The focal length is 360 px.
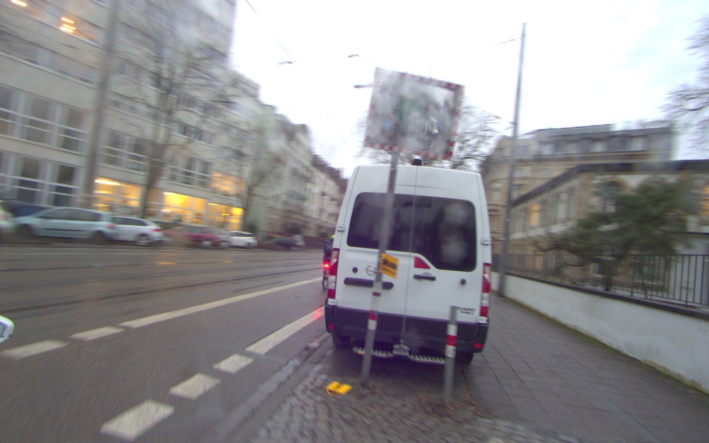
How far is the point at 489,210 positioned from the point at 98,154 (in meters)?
33.3

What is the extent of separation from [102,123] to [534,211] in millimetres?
37295

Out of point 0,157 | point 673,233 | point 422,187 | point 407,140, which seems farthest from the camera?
point 0,157

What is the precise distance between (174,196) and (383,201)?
3643 cm

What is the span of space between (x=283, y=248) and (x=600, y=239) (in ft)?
93.3

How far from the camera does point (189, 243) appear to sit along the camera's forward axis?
23.6m

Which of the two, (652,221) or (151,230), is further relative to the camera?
(151,230)

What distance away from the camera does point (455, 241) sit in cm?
423

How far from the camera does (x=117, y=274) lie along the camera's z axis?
28.9 feet

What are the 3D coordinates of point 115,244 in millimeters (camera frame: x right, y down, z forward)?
(-12002, 651, 18152)

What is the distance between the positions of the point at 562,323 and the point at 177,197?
35.4 meters

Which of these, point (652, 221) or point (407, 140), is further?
point (652, 221)

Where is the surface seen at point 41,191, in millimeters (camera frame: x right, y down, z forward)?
(-20076, -2442, 23284)

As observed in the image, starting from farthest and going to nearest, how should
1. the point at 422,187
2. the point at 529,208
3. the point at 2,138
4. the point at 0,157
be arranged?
1. the point at 529,208
2. the point at 0,157
3. the point at 2,138
4. the point at 422,187

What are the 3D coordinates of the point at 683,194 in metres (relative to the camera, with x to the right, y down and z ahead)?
(14.29, -1.54, 15.89)

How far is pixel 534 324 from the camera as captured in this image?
29.1 feet

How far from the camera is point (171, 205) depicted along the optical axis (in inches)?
1611

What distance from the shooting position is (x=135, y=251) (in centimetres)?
1619

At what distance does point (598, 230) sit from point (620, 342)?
12.3m

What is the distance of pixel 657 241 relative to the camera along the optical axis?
14.8 metres

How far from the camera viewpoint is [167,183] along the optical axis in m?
33.3

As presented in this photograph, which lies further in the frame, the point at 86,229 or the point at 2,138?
the point at 2,138

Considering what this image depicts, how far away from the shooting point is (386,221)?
436 cm
